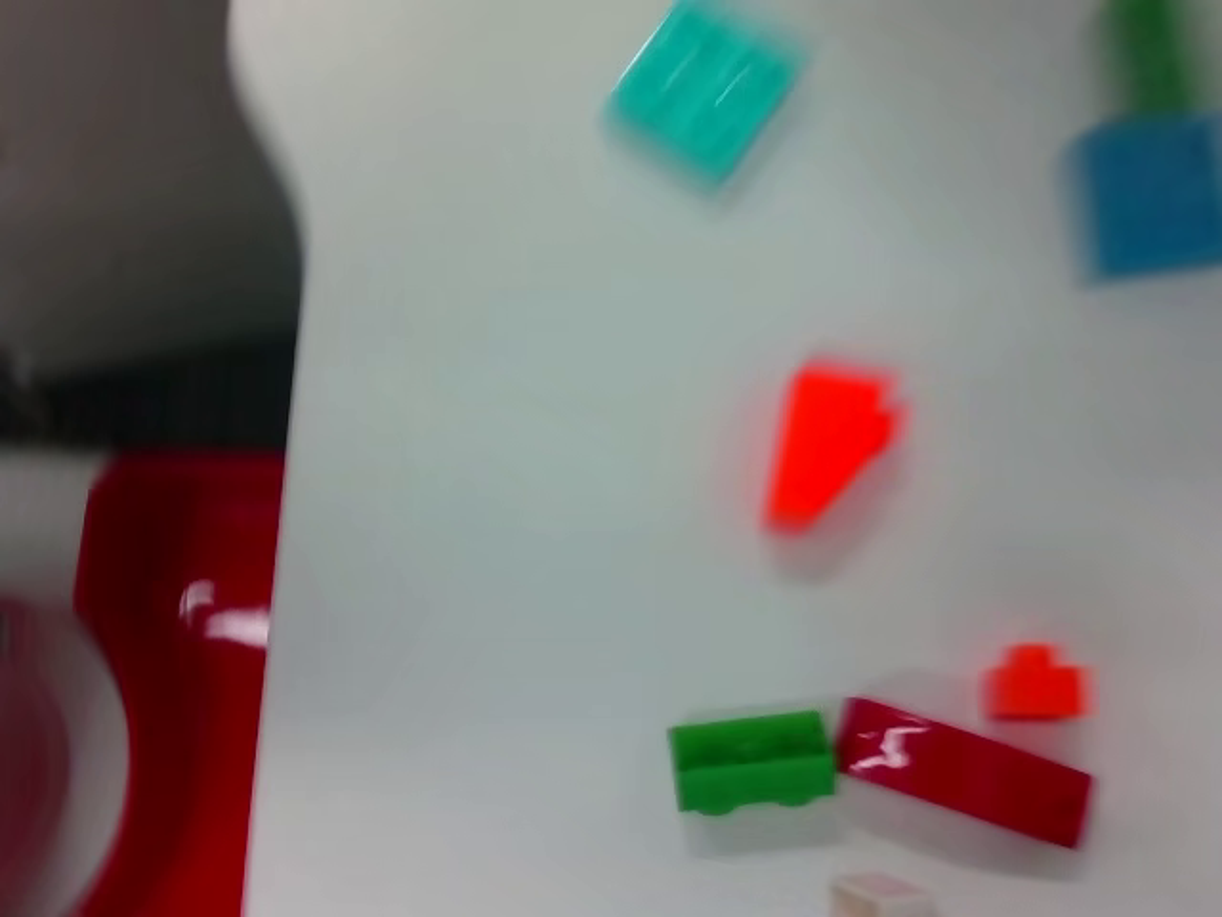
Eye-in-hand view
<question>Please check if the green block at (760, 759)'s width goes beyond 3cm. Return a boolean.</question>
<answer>False</answer>
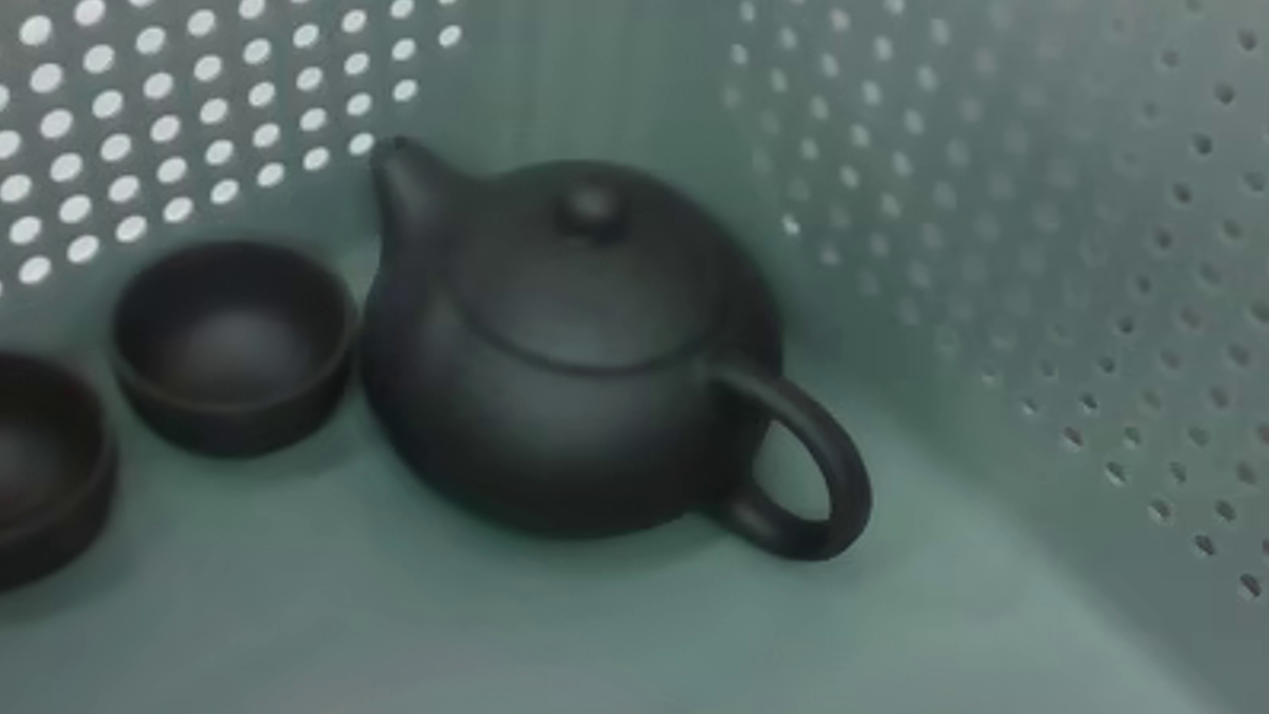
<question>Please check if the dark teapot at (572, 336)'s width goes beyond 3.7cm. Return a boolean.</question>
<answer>True</answer>
